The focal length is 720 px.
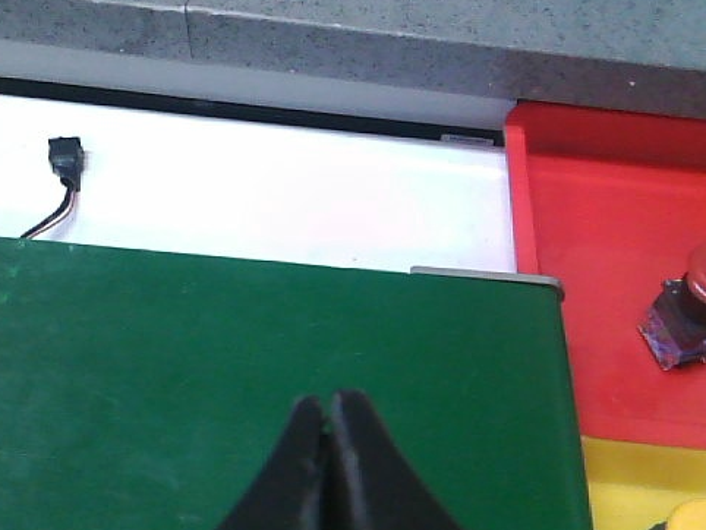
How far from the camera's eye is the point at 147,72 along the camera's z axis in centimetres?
50.4

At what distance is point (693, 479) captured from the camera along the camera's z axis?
1.239 feet

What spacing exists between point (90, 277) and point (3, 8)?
0.22m

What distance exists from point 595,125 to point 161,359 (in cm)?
33.3

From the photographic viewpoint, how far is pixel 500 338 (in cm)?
35.2

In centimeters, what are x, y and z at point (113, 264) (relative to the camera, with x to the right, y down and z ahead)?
(-12.0, 0.0, 35.8)

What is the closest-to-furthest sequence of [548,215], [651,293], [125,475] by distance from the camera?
[125,475] → [651,293] → [548,215]

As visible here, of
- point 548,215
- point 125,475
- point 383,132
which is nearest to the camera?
point 125,475

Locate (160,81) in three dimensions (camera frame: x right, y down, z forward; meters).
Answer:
(-0.138, -0.132, 0.513)

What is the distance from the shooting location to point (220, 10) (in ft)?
1.47

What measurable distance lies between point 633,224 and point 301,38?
9.95 inches

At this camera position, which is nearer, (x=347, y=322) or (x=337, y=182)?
(x=347, y=322)

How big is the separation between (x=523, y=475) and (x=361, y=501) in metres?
0.25

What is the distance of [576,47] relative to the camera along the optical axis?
45.3 cm

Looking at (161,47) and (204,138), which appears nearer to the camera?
(161,47)

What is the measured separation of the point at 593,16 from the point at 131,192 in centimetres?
32.4

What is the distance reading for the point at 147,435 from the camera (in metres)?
0.31

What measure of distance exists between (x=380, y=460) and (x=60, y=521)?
0.24 m

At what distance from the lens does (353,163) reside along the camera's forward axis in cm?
51.1

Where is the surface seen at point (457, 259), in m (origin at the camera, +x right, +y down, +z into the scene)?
(0.067, -0.003, 0.465)

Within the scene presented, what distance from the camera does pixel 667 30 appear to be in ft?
1.54

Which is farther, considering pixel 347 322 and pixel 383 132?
pixel 383 132

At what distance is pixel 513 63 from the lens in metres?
0.46
